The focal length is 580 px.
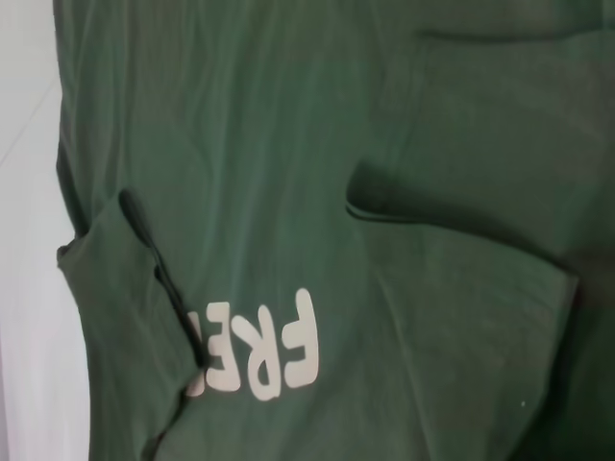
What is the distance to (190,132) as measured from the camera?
1.237ft

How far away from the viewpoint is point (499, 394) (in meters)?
0.204

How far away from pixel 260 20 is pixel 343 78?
79 millimetres

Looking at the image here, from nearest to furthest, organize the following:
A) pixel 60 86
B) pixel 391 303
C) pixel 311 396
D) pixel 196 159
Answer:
1. pixel 391 303
2. pixel 311 396
3. pixel 196 159
4. pixel 60 86

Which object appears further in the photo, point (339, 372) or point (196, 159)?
point (196, 159)

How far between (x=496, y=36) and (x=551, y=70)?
2.5 cm

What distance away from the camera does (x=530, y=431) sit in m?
0.197

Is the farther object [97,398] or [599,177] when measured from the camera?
[97,398]

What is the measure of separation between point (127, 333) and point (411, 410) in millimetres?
271

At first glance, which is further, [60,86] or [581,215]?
[60,86]

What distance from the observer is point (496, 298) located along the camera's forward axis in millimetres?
202

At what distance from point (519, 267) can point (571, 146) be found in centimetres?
4.2

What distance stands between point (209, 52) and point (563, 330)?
0.264m

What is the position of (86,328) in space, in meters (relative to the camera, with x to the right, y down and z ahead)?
(-0.189, 0.080, 0.488)

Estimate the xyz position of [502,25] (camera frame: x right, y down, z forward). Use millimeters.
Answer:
(65, -72, 204)

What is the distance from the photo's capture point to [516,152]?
19.7 centimetres

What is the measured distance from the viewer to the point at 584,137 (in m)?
0.182

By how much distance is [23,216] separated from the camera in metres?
0.695

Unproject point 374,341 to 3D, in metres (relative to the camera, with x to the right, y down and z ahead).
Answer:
(0.026, 0.047, 0.251)

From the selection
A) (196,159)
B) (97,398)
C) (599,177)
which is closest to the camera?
(599,177)

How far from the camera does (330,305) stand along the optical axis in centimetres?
27.4

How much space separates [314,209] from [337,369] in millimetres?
76

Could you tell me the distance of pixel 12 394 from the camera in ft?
2.460
